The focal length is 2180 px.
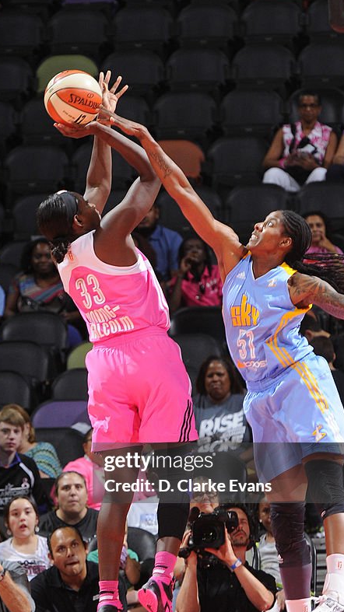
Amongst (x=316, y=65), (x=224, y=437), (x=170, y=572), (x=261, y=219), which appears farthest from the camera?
(x=316, y=65)

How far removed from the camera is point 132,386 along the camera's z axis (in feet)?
30.8

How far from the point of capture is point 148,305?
956cm

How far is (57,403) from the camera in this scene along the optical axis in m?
14.5

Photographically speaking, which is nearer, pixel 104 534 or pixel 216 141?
pixel 104 534

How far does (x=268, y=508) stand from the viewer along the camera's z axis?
38.4 feet

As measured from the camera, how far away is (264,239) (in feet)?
31.4

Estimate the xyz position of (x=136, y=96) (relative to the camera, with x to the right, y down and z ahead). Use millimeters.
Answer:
(-333, -1971, 20597)

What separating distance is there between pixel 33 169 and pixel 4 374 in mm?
5100

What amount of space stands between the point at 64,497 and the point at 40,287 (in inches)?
193

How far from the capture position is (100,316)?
956cm

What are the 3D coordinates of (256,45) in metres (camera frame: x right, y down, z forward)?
(0.80, -2.48, 20.79)

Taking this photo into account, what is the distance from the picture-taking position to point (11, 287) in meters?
17.4

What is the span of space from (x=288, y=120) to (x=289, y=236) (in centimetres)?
991

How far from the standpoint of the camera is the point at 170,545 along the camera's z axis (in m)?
9.26

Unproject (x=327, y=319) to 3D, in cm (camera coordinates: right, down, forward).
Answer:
(102, 9, 1434)

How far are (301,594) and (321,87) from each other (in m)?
11.2

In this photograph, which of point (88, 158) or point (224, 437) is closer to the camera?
point (224, 437)

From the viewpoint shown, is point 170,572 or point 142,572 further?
point 142,572

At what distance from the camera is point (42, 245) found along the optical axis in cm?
1656

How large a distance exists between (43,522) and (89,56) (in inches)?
379

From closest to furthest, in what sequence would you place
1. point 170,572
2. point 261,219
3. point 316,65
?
point 170,572
point 261,219
point 316,65

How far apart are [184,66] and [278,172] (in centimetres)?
359
